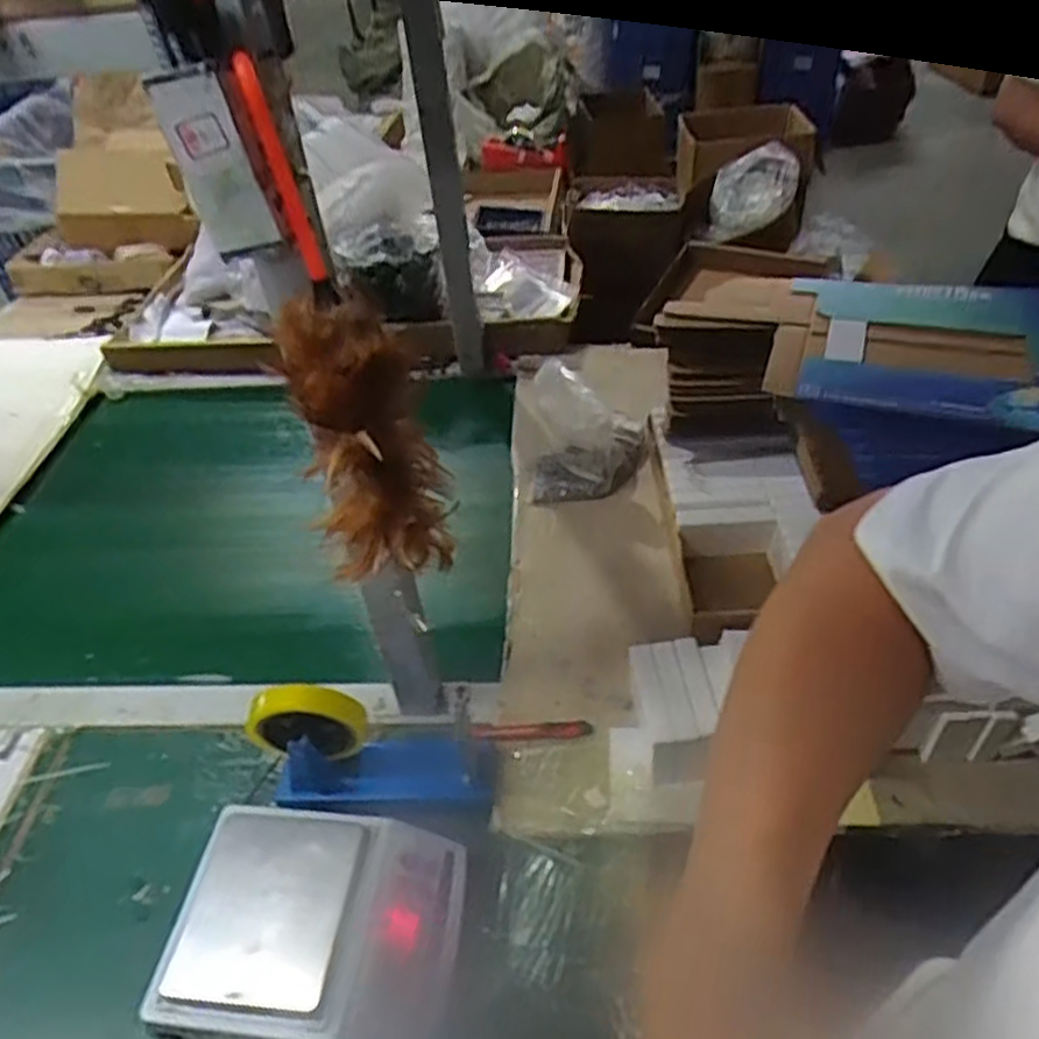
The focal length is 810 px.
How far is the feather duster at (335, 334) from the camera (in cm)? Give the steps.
Edge pixels: (245, 51), (406, 570)
True span ≈ 34.9 cm
Apparent span = √((406 - 245)² + (570 - 51)²) = 543 px
Depth = focal length · true span / apparent span = 810 · 34.9 / 543 = 52.1 cm
